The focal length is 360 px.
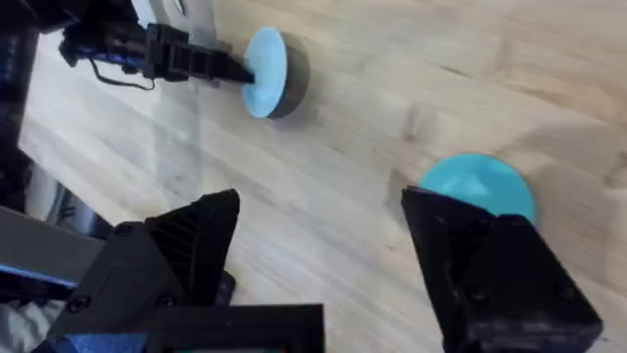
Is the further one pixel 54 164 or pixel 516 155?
pixel 54 164

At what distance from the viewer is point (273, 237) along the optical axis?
498mm

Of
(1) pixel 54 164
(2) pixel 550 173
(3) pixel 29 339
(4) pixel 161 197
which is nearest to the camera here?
(2) pixel 550 173

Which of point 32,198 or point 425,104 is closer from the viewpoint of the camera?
point 425,104

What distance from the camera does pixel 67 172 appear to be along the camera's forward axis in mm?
719

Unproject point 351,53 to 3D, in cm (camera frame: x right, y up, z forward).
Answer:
(4.1, 14.3, 43.5)

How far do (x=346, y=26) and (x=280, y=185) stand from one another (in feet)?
0.721

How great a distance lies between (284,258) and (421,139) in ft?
0.793

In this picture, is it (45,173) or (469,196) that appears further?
(45,173)

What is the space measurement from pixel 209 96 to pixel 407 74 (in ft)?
0.972

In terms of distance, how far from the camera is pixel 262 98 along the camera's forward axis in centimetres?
46.7

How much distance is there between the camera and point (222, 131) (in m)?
0.531

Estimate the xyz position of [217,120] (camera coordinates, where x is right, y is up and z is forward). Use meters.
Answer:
(-0.148, 0.076, 0.533)

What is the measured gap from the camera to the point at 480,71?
0.372 metres

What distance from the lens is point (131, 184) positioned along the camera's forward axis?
0.630 m

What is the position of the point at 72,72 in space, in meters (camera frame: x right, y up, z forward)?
(-0.474, 0.193, 0.693)

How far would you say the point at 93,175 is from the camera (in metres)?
0.679

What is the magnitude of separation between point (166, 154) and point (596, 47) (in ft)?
1.880

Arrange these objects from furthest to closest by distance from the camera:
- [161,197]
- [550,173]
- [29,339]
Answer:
[29,339], [161,197], [550,173]

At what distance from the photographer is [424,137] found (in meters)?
0.400

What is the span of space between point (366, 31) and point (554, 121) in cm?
22.1

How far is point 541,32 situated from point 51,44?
851 mm

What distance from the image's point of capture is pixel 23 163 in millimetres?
1257
